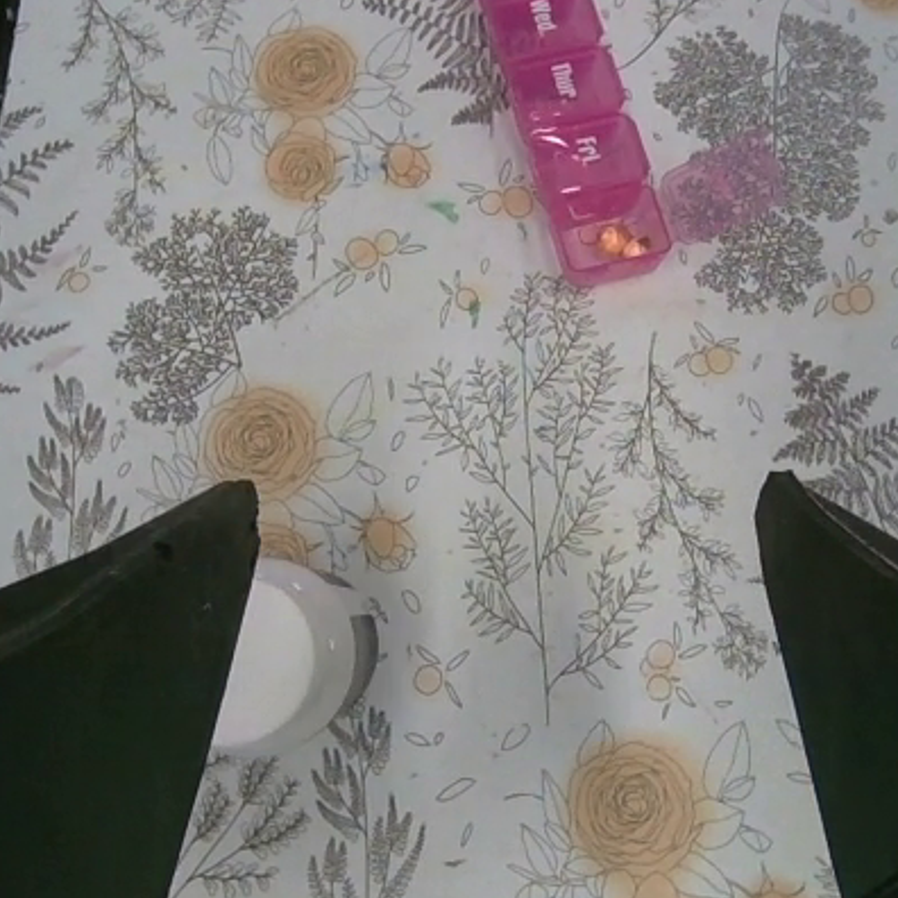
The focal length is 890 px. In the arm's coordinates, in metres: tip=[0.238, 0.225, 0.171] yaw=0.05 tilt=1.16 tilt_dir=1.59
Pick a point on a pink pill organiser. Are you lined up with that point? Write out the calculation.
Pink pill organiser: pixel (547, 32)
Where the gripper would land if it went straight down: (483, 578)
Offset right in the picture ≈ 0.021 m
Offset up in the picture ≈ 0.193 m
Picture right, in the arm's axes = (cos(yaw), sin(yaw)) = (cos(0.05), sin(0.05)) = (0.999, 0.050)
Picture up, in the arm's axes = (-sin(yaw), cos(yaw)) = (-0.050, 0.999)
Move = offset right × picture right + offset up × picture up = 0.021 × (0.999, 0.050) + 0.193 × (-0.050, 0.999) = (0.011, 0.194) m
Target = tip + move = (0.238, 0.225) + (0.011, 0.194) = (0.249, 0.419) m
Length of the move = √(0.011² + 0.194²) = 0.194 m
Lined up (within 0.02 m)? 0.194 ≥ 0.02, so no
